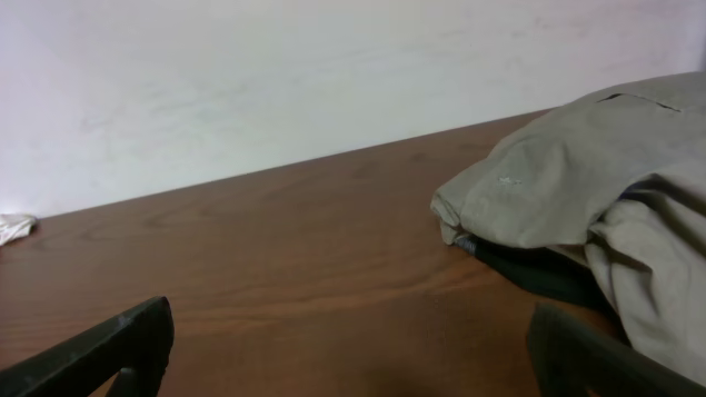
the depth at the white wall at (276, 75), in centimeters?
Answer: The depth is 54.7 cm.
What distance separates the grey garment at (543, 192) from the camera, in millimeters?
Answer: About 242 mm from the camera.
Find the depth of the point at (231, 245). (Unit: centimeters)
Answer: About 44.7 cm.
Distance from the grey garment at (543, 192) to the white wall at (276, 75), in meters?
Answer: Estimated: 0.432 m.
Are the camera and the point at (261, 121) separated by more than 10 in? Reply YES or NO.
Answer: YES
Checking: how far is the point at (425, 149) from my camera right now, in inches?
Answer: Its depth is about 22.0 in.
